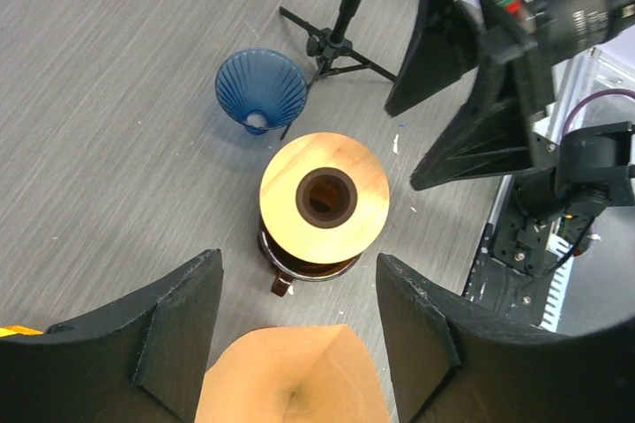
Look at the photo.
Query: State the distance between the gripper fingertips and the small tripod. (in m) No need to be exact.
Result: 0.35 m
